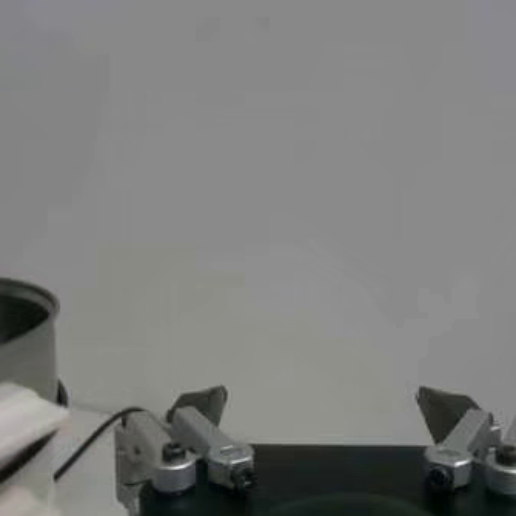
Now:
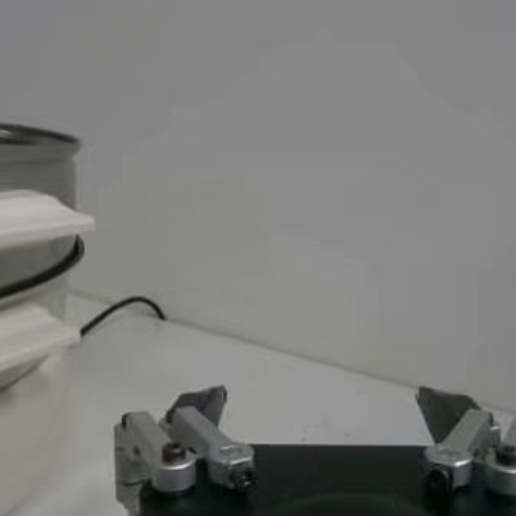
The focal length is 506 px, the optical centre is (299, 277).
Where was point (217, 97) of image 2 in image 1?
[193, 212]
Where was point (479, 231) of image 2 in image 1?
[454, 326]
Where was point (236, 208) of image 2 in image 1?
[219, 315]
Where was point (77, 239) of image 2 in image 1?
[61, 396]
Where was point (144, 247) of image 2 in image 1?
[133, 356]
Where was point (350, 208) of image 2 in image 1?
[328, 310]
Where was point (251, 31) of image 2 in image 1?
[220, 151]
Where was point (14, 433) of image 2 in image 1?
out of view
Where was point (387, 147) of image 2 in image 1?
[357, 251]
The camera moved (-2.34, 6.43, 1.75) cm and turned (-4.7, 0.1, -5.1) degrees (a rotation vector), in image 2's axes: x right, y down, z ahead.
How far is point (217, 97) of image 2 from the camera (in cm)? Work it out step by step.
Same point in image 1: (193, 212)
Lens distortion: small
Corrected for the turn = (193, 212) rotated by (4.7, -0.1, 5.1) degrees = (199, 160)
Disparity in y = 160 - 97 = 63 px
Pixels from centre = 160 - 277 = -117 px
Depth = (focal length × move down - pixels from centre × move ahead) / disparity = (506 × 6.43 - (-117) × 1.75) / 63 = (3253.58 - (-204.75)) / 63 = 3458.33 / 63 = 54.9 cm
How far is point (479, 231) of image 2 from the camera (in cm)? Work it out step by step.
Same point in image 1: (454, 326)
Lens distortion: small
Corrected for the turn = (454, 326) rotated by (4.7, -0.1, 5.1) degrees = (449, 298)
Disparity in y = 298 - 231 = 67 px
Pixels from centre = 298 - 277 = 21 px
Depth = (focal length × move down - pixels from centre × move ahead) / disparity = (506 × 6.43 - 21 × 1.75) / 67 = (3253.58 - 36.75) / 67 = 3216.83 / 67 = 48.0 cm
